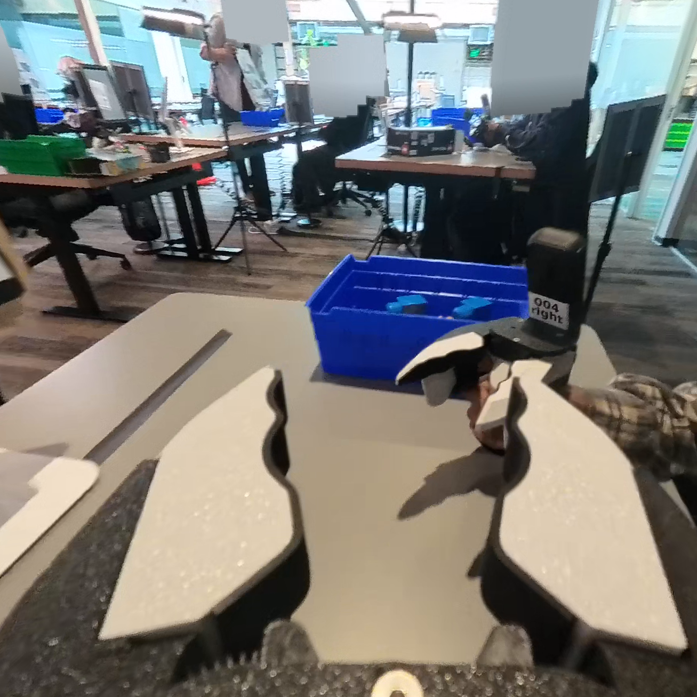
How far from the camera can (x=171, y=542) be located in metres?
0.072

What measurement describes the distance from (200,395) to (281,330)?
192mm

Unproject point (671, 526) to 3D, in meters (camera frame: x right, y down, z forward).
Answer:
(0.058, 0.032, 0.066)

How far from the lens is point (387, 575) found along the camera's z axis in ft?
1.055

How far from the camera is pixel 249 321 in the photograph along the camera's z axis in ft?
2.454

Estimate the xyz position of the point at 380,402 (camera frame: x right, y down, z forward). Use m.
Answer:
(0.042, 0.071, 0.530)

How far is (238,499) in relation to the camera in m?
0.080

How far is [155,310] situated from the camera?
797mm

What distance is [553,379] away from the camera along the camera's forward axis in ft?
0.993

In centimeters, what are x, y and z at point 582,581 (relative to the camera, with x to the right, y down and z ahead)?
(3.6, 3.6, 5.9)

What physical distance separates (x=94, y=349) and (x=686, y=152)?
4.429m

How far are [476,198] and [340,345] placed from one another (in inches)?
69.43

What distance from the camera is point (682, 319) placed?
2345 millimetres

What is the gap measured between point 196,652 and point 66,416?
0.568 metres

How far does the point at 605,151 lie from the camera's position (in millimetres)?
1506

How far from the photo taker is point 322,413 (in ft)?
1.694
